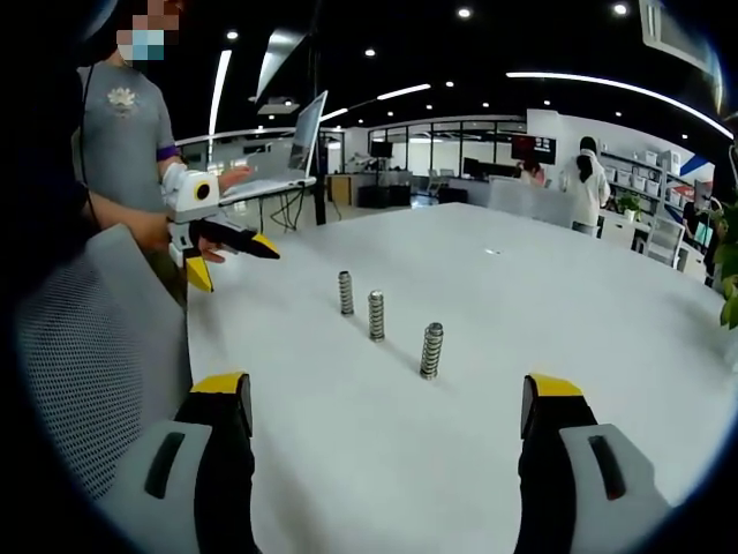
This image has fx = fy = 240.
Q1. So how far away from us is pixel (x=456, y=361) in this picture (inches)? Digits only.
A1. 9.1

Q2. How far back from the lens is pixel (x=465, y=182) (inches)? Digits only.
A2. 181.1

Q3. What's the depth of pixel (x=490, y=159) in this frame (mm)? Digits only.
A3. 4622

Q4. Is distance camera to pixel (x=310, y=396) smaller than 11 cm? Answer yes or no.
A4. no

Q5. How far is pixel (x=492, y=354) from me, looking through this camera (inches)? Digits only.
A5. 9.2

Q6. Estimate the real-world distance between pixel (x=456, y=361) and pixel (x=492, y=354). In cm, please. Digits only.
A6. 4.5

